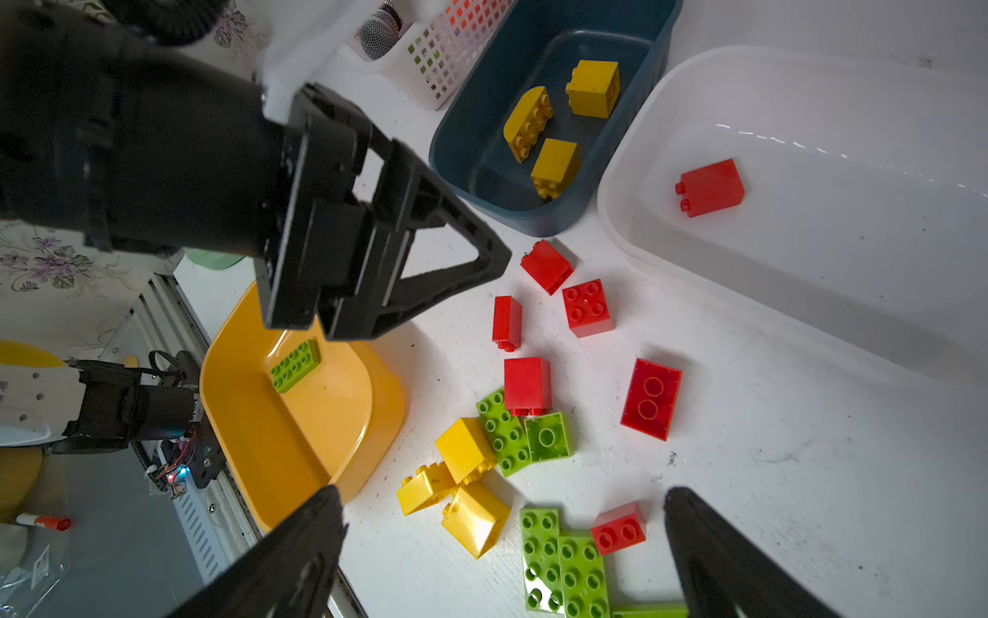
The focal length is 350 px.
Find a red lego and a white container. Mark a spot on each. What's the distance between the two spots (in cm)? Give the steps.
Red lego: at (711, 189), depth ≈ 28.2 cm
White container: at (852, 241), depth ≈ 24.6 cm
Difference in the image plane ≈ 9.0 cm
Depth difference = 28.2 - 24.6 = 3.6 cm
Distance = √(difference in the image plane² + depth difference²) = √(9.0² + 3.6²) = 9.7 cm
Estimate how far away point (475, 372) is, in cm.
33.5
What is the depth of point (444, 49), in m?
0.413
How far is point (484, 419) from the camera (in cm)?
31.0
